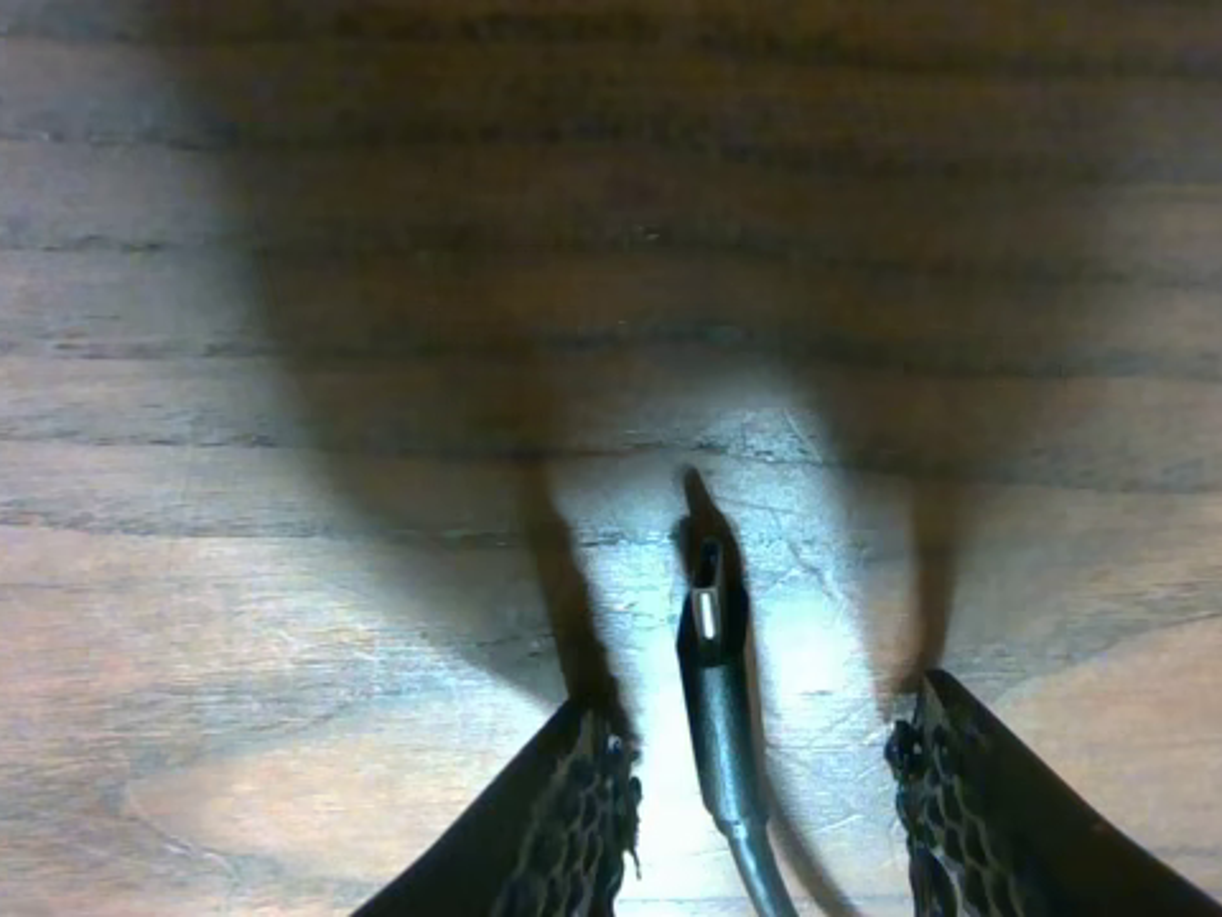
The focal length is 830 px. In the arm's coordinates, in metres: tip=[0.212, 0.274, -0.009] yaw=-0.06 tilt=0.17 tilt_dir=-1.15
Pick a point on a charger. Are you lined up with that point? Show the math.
Charger: pixel (714, 648)
Spot straight below the gripper: (731, 751)
Error right in the image ≈ -0.001 m
Error up in the image ≈ 0.016 m
Image right, in the arm's axes = (cos(yaw), sin(yaw)) = (cos(-0.06), sin(-0.06)) = (0.998, -0.060)
Image up, in the arm's axes = (-sin(yaw), cos(yaw)) = (0.060, 0.998)
Move = error right × image right + error up × image up = -0.001 × (0.998, -0.060) + 0.016 × (0.060, 0.998) = (0.000, 0.016) m
New position = tip + move = (0.212, 0.274) + (0.000, 0.016) = (0.212, 0.290) m
Length of the move = √(0.000² + 0.016²) = 0.016 m
Lined up (within 0.02 m)? 0.016 < 0.02, so yes
